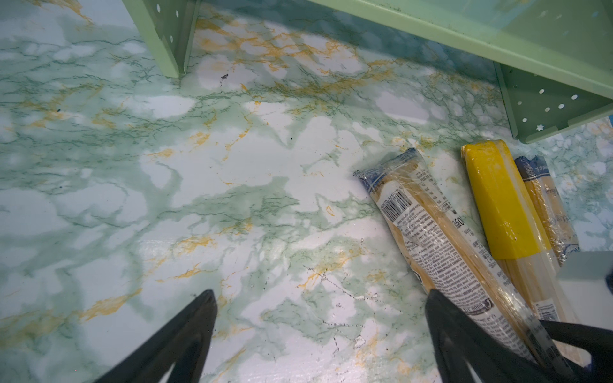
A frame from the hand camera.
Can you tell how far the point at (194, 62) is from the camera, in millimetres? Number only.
227
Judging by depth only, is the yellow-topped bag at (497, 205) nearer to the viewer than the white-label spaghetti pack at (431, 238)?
No.
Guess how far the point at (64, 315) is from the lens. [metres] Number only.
0.153
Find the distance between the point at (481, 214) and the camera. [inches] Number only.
11.1
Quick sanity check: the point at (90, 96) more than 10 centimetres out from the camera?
Yes.
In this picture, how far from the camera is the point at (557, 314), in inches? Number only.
9.6
